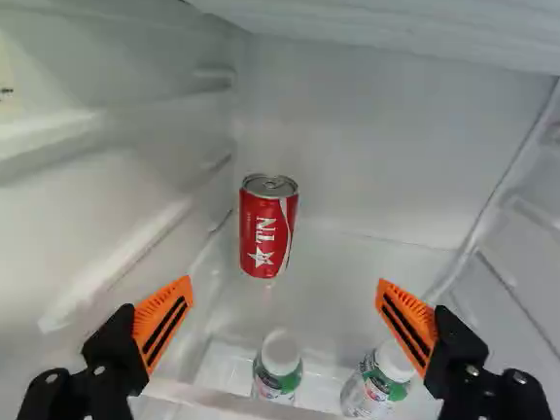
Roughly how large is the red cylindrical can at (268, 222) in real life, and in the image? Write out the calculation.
Physical size ≈ 10.6 cm
Edges: (267, 277), (269, 177)
Size in the image = sqrt((269 - 267)^2 + (277 - 177)^2) = 100 px
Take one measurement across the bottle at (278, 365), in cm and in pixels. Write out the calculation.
Physical size ≈ 5.1 cm
Edges: (253, 360), (302, 371)
Size in the image = sqrt((302 - 253)^2 + (371 - 360)^2) = 50 px
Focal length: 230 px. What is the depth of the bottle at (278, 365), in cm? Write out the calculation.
Depth = focal length * physical size / size in the image = 230 * 5.1 / 50 = 23.5 cm
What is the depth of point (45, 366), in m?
0.117
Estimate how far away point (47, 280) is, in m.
0.113
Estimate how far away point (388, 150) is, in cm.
30.5
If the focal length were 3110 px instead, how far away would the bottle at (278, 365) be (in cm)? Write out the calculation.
Depth = focal length * physical size / size in the image = 3110 * 5.1 / 50 = 317.2 cm
